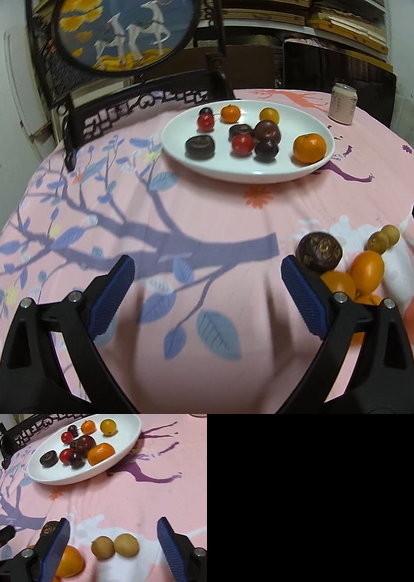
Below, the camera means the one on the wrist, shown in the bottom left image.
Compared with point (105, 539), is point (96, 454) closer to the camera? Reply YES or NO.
NO.
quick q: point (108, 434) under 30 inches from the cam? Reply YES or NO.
YES.
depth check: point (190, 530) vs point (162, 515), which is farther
Point (162, 515) sits farther back.
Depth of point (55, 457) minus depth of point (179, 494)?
5.5 inches behind.
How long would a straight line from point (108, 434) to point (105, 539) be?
Roughly 9.5 inches.
